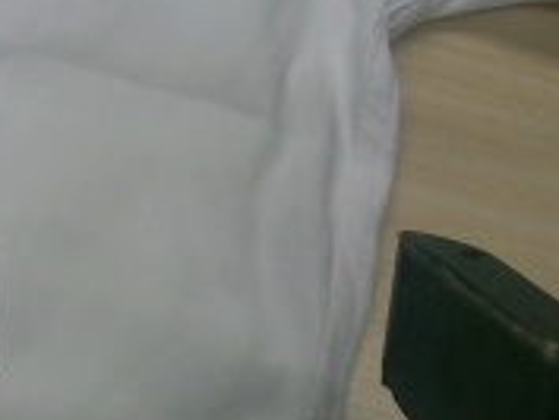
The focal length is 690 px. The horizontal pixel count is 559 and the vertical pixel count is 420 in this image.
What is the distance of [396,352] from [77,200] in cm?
8.3

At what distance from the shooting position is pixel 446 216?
0.162 meters

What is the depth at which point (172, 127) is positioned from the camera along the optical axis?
16.4cm

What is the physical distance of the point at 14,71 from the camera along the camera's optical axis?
0.166 metres

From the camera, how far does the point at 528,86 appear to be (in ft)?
0.603

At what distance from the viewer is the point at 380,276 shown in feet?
0.505

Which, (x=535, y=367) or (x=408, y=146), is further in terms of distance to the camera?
(x=408, y=146)

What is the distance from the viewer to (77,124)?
0.161 m

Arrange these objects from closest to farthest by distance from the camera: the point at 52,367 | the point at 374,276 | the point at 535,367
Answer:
the point at 535,367, the point at 52,367, the point at 374,276

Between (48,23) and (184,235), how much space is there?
7.1 centimetres

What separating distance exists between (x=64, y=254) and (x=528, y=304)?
0.315 ft

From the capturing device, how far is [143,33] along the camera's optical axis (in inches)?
6.96

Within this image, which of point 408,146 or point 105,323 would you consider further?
point 408,146

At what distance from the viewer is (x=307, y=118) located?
0.560ft

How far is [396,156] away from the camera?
0.553ft

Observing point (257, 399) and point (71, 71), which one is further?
point (71, 71)

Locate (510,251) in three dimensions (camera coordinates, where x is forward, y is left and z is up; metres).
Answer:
(0.161, -0.048, -0.009)

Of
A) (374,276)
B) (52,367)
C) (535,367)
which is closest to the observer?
(535,367)

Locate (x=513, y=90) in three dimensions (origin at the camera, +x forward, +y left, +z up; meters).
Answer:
(0.183, -0.054, 0.029)

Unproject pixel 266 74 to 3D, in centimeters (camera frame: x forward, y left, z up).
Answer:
(17.6, 0.4, 3.4)

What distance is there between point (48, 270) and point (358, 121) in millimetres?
81

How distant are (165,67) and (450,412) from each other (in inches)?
4.49

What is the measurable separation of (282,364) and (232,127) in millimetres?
58
